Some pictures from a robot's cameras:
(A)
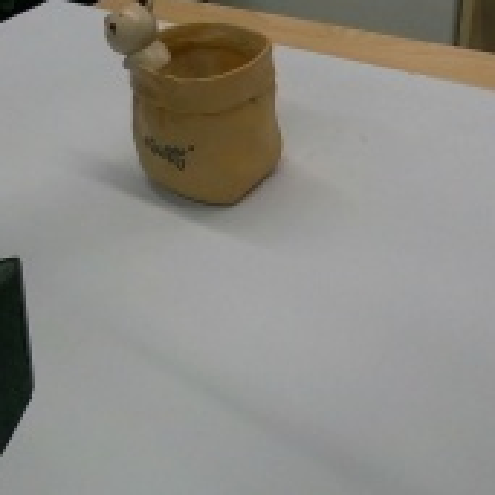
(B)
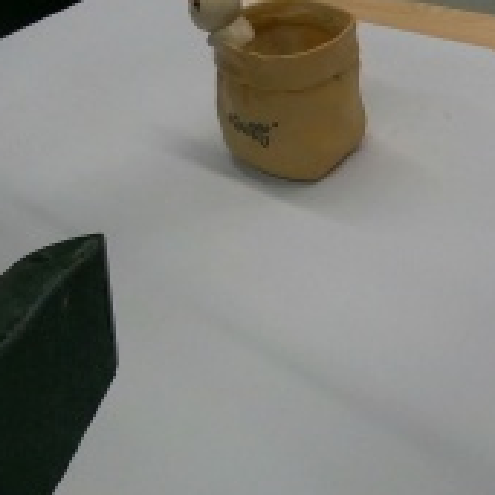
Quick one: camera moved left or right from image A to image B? left
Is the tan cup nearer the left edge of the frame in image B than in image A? no
